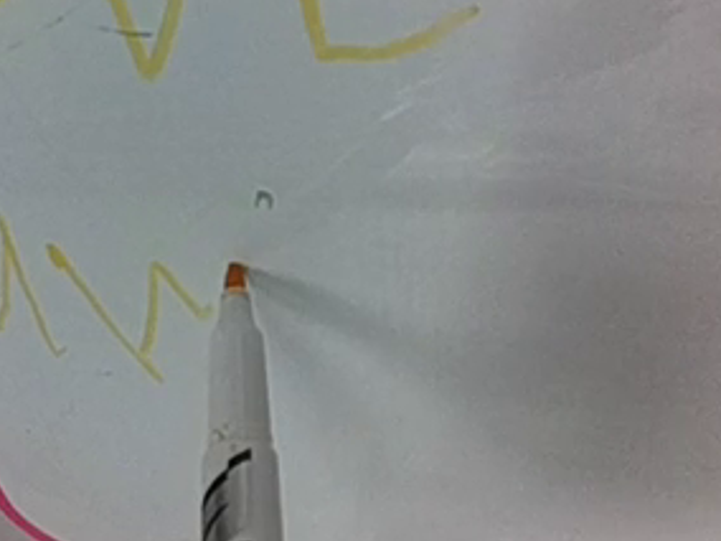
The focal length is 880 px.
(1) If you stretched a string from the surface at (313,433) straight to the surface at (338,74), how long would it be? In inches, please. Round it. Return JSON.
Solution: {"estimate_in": 3}
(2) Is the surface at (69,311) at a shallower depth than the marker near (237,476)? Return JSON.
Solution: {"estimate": false}
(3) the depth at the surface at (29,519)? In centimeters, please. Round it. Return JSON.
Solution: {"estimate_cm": 25}
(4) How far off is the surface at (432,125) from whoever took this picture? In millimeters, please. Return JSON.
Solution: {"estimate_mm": 117}
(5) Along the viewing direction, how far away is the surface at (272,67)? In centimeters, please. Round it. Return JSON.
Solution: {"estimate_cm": 12}
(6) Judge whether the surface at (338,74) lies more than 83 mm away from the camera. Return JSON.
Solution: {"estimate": true}
